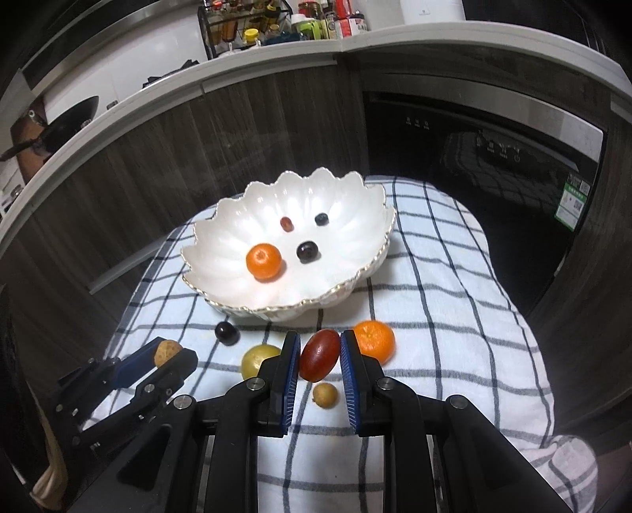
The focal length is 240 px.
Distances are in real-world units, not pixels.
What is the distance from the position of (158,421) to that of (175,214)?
2.074ft

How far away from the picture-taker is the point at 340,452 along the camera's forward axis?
0.163 metres

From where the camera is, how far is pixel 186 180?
1.697 ft

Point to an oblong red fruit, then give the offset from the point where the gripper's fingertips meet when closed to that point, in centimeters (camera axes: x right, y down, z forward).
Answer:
[319,355], offset (-0.1, 0.8, -0.4)

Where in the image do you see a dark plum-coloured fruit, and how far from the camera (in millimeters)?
(226, 332), 253 millimeters

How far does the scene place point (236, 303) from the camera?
0.277m

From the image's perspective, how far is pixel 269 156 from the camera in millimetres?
584

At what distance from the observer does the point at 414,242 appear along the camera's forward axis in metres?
0.322

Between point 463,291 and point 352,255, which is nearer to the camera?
point 463,291

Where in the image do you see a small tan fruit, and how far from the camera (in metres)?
(325, 395), 0.188 metres

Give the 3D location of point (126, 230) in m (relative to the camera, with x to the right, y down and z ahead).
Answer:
(-0.521, -0.114, 0.498)

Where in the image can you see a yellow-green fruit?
(257, 358)

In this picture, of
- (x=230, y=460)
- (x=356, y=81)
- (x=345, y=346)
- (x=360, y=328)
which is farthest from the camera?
(x=356, y=81)

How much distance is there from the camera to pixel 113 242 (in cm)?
49.0

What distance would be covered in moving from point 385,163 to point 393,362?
57.3 cm

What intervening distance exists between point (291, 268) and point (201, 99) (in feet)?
1.536

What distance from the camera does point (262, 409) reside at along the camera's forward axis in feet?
0.237

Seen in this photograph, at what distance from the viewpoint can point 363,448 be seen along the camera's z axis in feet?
0.532

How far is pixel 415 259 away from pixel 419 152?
341mm

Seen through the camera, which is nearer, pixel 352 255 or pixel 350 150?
pixel 352 255

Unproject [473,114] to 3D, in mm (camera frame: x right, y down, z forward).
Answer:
(277, -284, 304)
